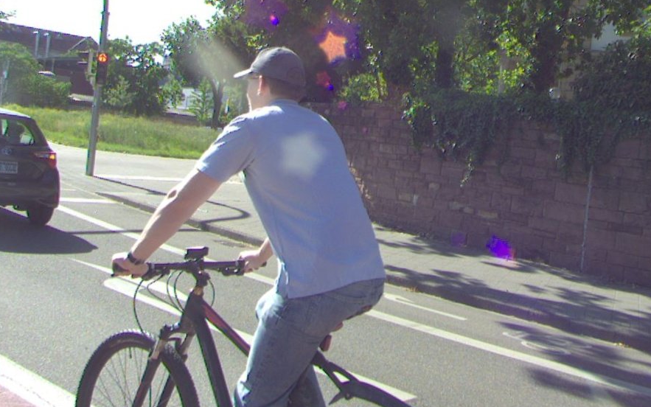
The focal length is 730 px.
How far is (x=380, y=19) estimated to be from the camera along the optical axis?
15.3 meters

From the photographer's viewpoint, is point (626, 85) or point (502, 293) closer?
point (502, 293)

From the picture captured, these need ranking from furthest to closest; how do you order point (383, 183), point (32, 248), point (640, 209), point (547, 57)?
point (547, 57) → point (640, 209) → point (32, 248) → point (383, 183)

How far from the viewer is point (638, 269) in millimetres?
10341

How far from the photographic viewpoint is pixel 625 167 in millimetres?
10514

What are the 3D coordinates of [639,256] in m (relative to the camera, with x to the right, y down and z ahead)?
(4.62, 0.75, 10.35)

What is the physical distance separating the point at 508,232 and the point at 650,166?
2.67 m

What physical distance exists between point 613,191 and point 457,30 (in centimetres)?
464

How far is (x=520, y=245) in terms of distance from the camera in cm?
1185

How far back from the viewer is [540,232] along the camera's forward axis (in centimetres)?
1157

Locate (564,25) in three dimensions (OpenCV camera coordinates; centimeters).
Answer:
(566, -404, 1659)

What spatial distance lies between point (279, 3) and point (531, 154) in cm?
799

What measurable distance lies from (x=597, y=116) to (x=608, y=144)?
44cm

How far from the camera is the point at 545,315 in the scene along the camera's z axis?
8098 millimetres

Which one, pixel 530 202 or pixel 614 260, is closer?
pixel 614 260

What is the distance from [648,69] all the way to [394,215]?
965 cm

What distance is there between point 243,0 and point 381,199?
1657 centimetres

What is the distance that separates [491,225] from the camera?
1238cm

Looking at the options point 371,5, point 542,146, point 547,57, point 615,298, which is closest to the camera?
point 615,298

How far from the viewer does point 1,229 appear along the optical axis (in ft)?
32.6

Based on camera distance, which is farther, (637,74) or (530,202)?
(530,202)

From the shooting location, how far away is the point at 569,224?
1119cm

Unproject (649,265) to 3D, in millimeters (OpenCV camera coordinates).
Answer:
(4697, 871, 10240)
